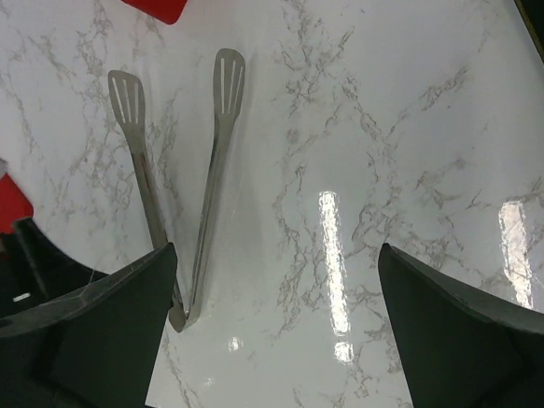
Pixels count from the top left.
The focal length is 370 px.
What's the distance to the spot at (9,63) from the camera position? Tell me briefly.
The camera sees the spot at (9,63) at a depth of 52.0 cm.
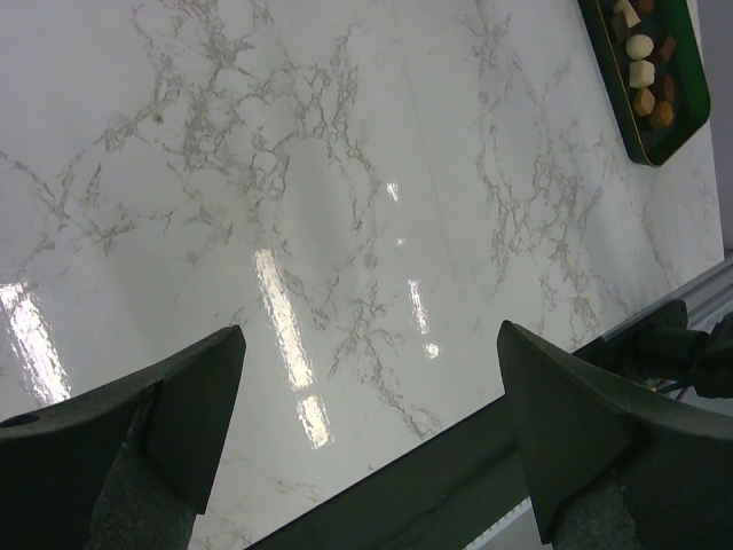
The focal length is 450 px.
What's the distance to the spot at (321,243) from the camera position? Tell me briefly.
The camera sees the spot at (321,243) at a depth of 33.8 cm.
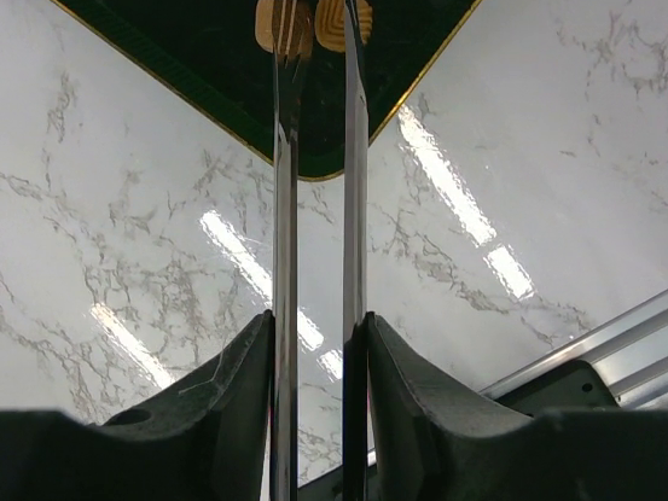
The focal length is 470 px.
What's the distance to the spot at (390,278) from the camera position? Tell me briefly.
The camera sees the spot at (390,278) at a depth of 29.0 cm.
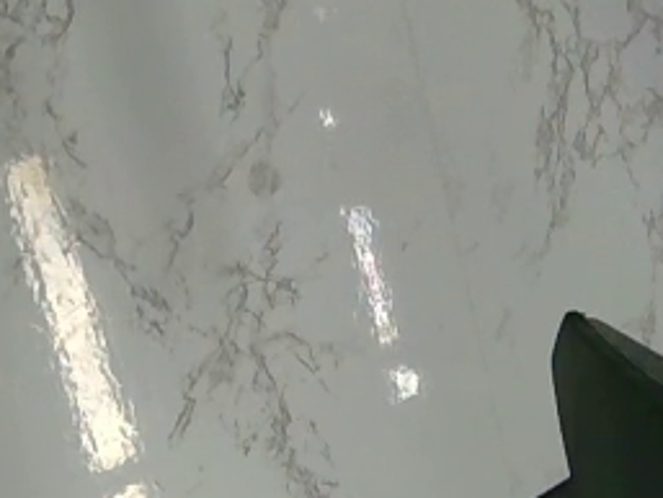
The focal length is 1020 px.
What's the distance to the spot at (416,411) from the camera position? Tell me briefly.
The camera sees the spot at (416,411) at a depth of 40.5 cm.
